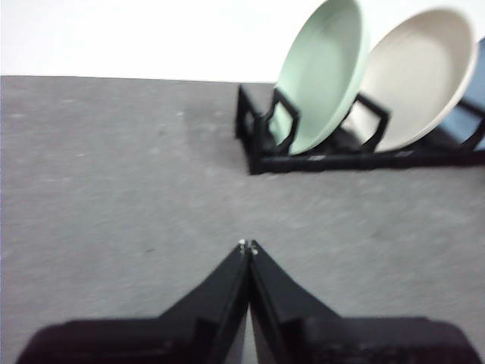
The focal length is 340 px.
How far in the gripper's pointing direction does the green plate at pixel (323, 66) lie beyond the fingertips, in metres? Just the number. 0.366
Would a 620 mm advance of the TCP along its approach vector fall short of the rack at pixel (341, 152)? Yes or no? no
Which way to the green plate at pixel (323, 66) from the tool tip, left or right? right
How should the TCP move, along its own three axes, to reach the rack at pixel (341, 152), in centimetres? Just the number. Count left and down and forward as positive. (-12.6, 5.2, 33.5)
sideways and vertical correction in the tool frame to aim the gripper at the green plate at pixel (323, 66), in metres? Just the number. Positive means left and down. (-0.100, -0.056)
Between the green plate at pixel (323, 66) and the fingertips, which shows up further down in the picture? the fingertips
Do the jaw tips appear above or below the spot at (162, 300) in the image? above
